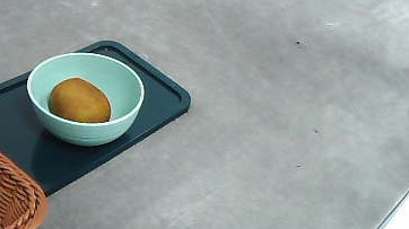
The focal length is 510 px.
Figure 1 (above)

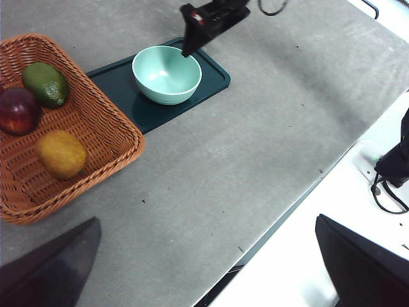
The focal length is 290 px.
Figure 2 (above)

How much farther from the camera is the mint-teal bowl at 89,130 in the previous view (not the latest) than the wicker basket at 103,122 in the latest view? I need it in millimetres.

74 mm

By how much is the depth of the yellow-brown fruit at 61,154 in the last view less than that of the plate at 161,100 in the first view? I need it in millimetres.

243 mm

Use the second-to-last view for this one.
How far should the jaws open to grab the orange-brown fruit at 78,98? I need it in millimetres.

64 mm

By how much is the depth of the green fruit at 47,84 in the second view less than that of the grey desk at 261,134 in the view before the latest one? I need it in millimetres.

188 mm

